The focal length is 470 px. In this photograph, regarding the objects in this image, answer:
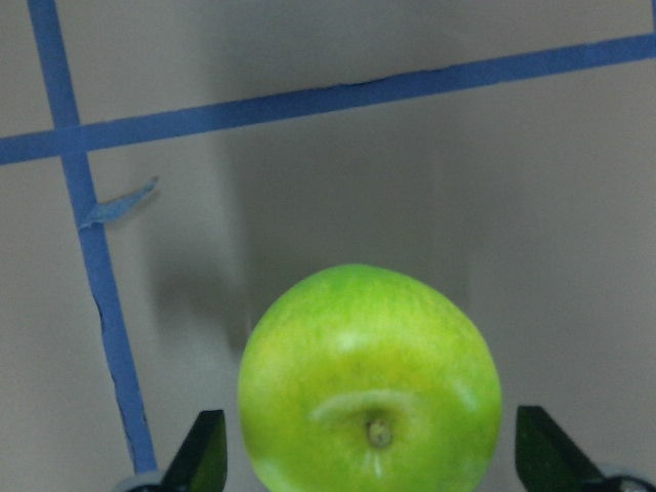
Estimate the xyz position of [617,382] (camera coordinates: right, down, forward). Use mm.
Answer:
(121, 58, 200)

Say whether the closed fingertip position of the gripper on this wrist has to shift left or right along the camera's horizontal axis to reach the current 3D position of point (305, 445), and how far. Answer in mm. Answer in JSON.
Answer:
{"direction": "left", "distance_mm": 19}

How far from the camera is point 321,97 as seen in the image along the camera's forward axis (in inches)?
6.92

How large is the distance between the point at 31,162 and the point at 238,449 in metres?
0.134

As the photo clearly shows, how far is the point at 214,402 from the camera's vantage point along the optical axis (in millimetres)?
187

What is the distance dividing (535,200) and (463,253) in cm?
3.5

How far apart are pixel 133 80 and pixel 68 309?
8.8cm

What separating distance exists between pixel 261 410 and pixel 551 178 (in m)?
0.139

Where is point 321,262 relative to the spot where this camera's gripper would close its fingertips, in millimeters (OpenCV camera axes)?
(-16, -52, 23)

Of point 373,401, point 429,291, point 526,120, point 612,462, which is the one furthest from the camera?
point 612,462

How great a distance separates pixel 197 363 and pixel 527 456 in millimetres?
120

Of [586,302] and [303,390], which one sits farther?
[586,302]

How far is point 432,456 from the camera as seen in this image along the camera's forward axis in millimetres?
138

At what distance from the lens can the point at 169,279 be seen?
0.180m

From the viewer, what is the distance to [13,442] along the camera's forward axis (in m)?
0.184

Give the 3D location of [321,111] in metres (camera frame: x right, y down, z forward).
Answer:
(-0.004, -0.050, 0.176)

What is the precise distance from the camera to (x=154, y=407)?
0.186 meters

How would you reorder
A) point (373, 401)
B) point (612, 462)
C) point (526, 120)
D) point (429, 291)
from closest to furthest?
point (373, 401), point (429, 291), point (526, 120), point (612, 462)

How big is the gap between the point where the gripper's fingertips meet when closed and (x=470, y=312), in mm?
62

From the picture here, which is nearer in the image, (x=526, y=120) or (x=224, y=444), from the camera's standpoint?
(x=224, y=444)

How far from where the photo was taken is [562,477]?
116 mm

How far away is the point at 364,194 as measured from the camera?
0.597ft

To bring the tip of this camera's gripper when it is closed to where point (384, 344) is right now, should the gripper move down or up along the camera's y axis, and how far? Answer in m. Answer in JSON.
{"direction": "up", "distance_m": 0.030}

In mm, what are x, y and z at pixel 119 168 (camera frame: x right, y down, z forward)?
(-78, -28, 175)

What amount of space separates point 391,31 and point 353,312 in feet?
0.342

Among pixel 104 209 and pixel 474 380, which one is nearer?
pixel 474 380

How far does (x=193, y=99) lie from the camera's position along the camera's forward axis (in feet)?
0.567
